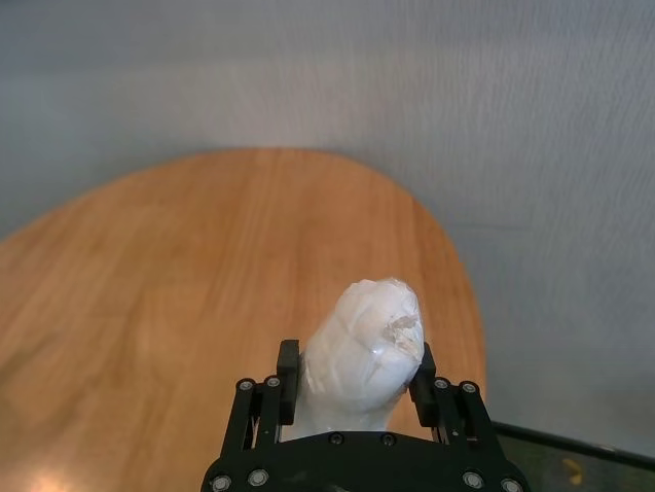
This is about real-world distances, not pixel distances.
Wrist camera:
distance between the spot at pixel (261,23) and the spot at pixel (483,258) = 412 millimetres
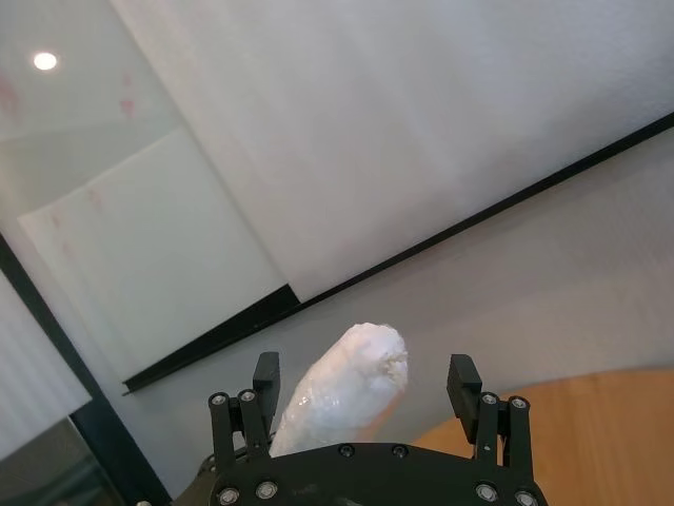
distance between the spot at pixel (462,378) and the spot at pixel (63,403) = 2110 millimetres
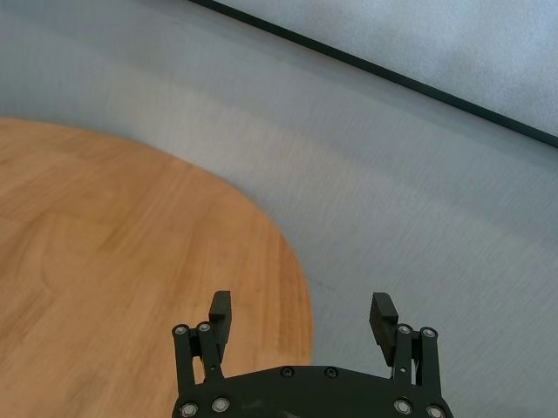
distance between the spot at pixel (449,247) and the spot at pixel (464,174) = 120 millimetres
